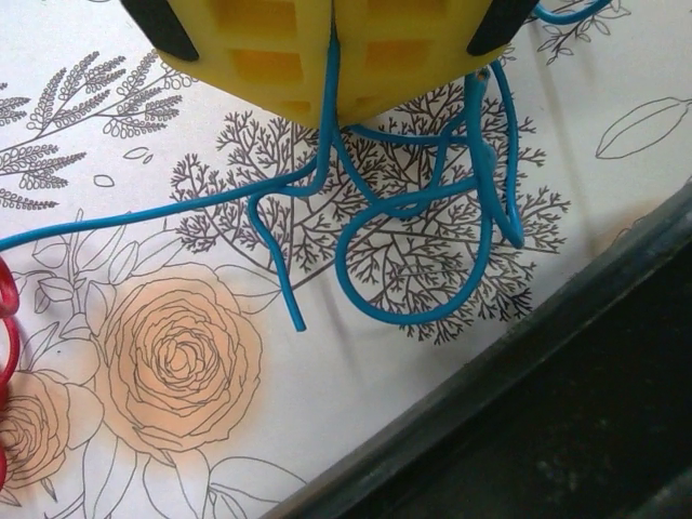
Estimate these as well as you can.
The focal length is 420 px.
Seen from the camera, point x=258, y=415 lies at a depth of 0.090 m.
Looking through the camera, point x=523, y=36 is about 0.091 m away.
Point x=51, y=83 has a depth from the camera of 0.104 m.
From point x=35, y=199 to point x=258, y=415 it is 0.075 m.
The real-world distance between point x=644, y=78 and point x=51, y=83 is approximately 0.138 m.
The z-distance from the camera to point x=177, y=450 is 0.091 m.
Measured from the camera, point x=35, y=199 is 0.102 m away.
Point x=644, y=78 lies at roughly 0.087 m from the camera.
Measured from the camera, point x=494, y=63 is 0.090 m away.
